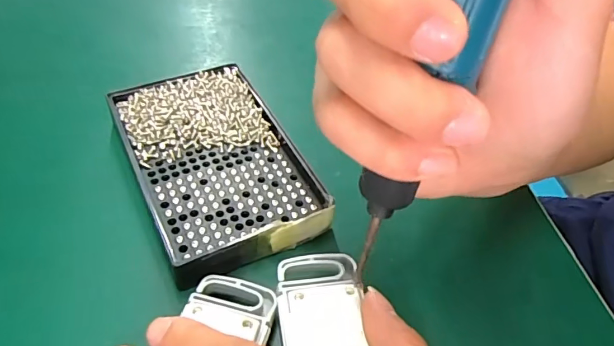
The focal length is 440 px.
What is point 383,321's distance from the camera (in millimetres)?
178

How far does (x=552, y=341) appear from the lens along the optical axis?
0.218 m

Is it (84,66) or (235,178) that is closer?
(235,178)

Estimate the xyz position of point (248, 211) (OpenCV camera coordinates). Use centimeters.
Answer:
(-3.2, 2.1, 23.8)

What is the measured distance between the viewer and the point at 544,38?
0.405 ft

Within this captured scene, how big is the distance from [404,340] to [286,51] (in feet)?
0.848

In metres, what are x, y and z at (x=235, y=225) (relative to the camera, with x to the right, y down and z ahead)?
(-0.038, 0.028, 0.231)

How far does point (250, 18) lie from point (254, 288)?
26.4 centimetres

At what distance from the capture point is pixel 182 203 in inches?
9.37

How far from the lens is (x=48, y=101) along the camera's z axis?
29.7 cm

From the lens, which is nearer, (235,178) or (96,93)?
(235,178)

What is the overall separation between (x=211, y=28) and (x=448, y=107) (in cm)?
30.2

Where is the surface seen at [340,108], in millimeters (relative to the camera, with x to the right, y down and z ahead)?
(10, -19, 132)

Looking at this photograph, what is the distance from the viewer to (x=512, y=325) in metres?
0.224

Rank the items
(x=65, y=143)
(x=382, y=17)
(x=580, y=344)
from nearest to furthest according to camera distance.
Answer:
(x=382, y=17) → (x=580, y=344) → (x=65, y=143)

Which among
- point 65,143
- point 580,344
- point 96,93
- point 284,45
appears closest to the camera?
point 580,344

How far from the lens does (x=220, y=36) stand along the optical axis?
0.368 meters

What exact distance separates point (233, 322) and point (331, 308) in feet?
0.139

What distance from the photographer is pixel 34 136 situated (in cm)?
27.6

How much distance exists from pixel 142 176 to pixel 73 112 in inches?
3.52

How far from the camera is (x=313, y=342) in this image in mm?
180

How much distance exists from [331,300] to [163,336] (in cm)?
7.0

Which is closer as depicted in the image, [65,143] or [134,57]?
[65,143]
